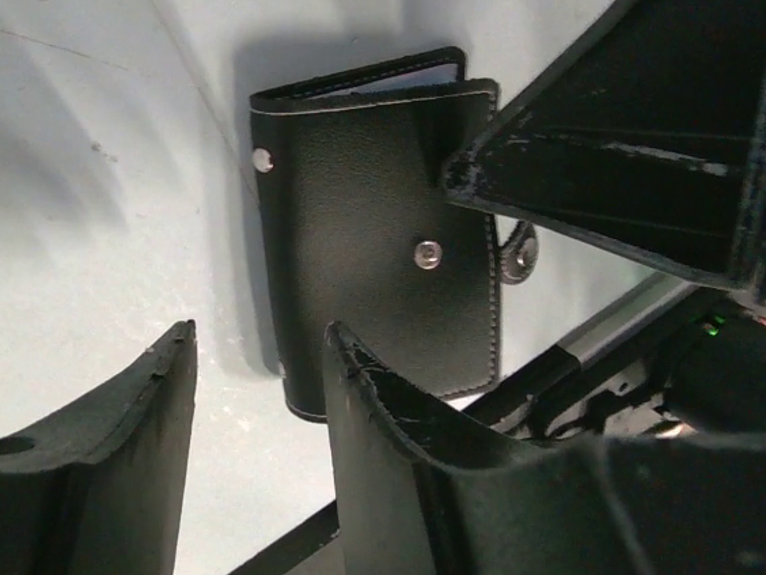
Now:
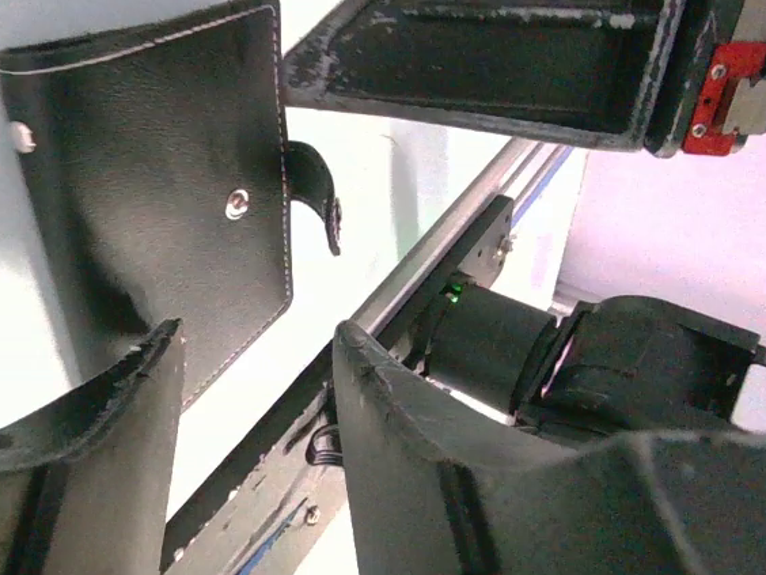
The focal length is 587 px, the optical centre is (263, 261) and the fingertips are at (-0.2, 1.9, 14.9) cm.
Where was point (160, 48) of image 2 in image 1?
[381, 109]
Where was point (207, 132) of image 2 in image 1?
[407, 184]
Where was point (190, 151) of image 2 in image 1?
[391, 197]
